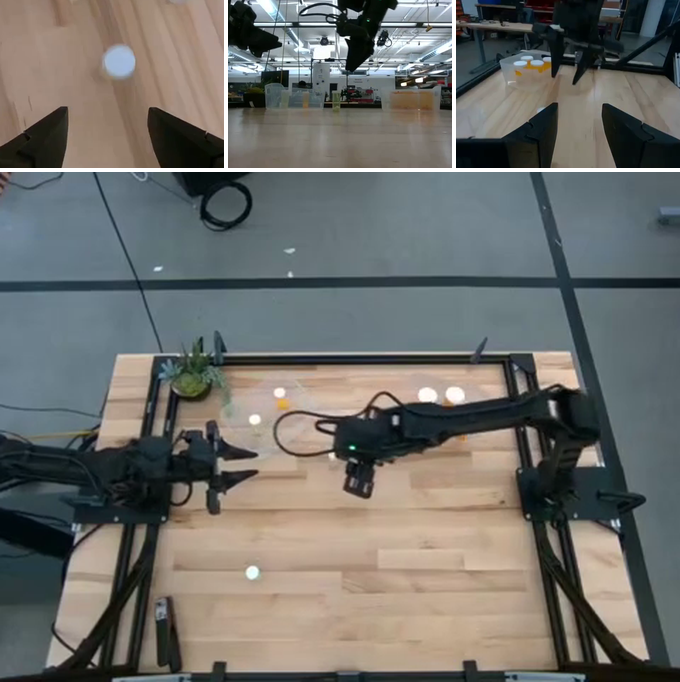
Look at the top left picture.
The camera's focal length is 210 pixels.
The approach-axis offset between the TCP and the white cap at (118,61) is 7.0 cm.
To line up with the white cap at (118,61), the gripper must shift right.
